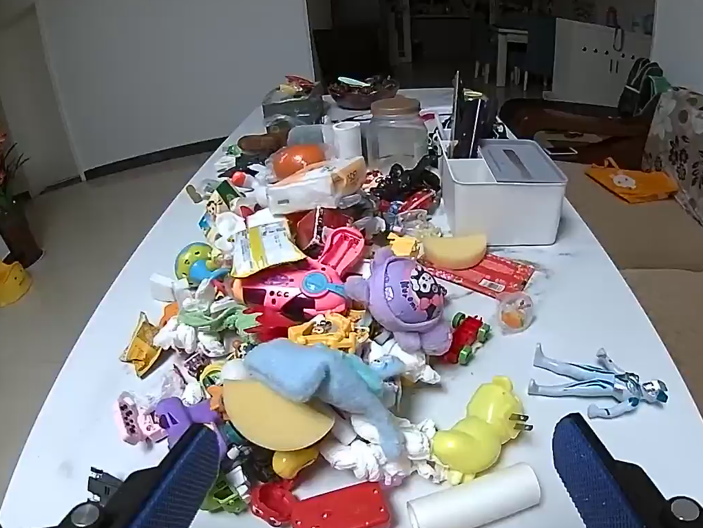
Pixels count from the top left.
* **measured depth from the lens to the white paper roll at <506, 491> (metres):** 0.30
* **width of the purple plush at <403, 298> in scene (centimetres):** 6
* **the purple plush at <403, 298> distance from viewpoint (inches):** 15
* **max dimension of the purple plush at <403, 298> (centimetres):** 10
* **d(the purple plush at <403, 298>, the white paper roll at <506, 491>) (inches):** 7
